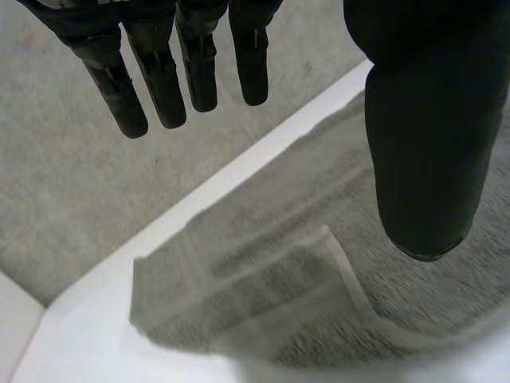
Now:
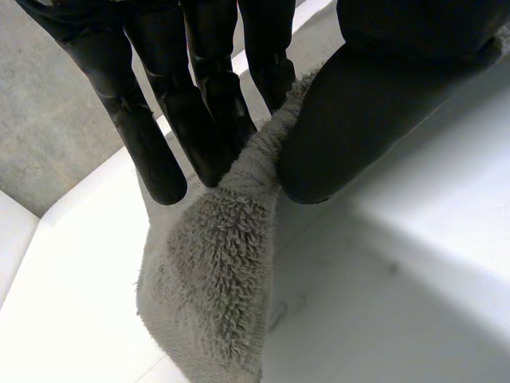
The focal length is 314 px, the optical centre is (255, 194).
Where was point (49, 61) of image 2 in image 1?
[72, 168]
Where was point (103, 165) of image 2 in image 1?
[111, 257]
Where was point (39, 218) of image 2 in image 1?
[45, 307]
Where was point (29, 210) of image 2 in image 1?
[37, 299]
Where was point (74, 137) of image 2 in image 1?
[87, 231]
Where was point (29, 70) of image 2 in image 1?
[55, 176]
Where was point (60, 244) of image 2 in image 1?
[59, 348]
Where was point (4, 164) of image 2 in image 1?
[21, 257]
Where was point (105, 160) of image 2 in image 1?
[113, 252]
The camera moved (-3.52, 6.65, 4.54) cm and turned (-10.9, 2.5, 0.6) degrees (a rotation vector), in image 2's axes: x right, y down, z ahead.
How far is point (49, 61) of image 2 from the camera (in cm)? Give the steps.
Same point in image 1: (72, 168)
Lens distortion: small
With the camera's turn undone = (72, 168) rotated by (10.9, -2.5, -0.6) degrees = (46, 107)
Shift in y = 107 - 61 = 46 px
Pixels from centre = 107 - 194 = -87 px
Depth = (focal length × move down - pixels from centre × move ahead) / shift = (314 × 6.65 - (-87) × 4.54) / 46 = (2088.1 - (-394.98)) / 46 = 2483.08 / 46 = 54.0 cm
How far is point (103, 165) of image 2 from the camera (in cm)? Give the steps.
Same point in image 1: (111, 257)
Lens distortion: small
With the camera's turn undone = (111, 257) rotated by (10.9, -2.5, -0.6) degrees = (98, 199)
Shift in y = 199 - 165 = 34 px
Pixels from centre = 199 - 194 = 5 px
Depth = (focal length × move down - pixels from centre × move ahead) / shift = (314 × 6.65 - 5 × 4.54) / 34 = (2088.1 - 22.7) / 34 = 2065.4 / 34 = 60.7 cm
